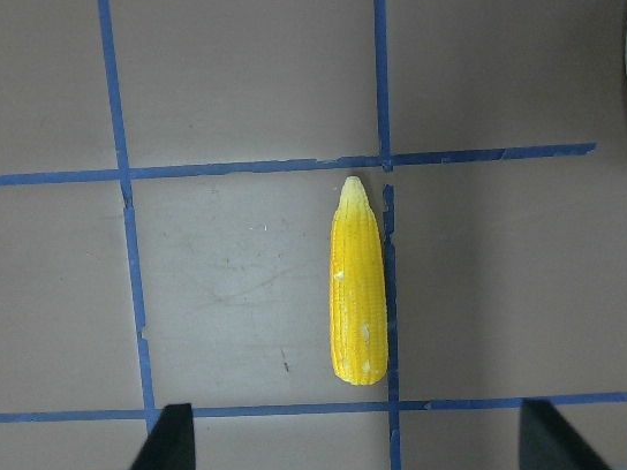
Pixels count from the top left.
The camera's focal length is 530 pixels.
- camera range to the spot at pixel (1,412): 53.6 cm.
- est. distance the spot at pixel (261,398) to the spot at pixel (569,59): 41.8 cm.
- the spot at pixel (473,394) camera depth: 51.9 cm.
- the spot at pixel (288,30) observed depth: 45.7 cm.
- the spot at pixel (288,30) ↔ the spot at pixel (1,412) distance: 46.6 cm.
